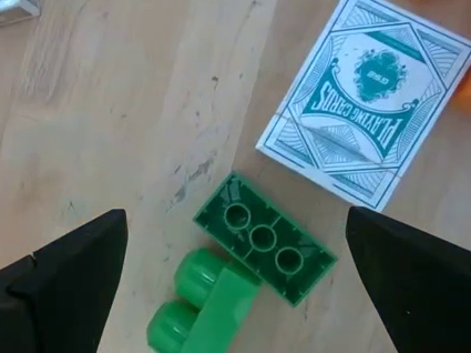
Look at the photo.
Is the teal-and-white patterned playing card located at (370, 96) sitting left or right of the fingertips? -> Hmm, right.
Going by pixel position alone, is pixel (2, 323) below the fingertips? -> Yes.
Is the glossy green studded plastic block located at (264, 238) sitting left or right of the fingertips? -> Hmm, right.
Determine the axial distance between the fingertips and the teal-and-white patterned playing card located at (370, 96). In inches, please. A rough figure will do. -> Roughly 3in ahead of the tips.
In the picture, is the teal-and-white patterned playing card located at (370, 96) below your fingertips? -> No.
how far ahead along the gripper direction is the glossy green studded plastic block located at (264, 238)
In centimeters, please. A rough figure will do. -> Estimated 5cm.
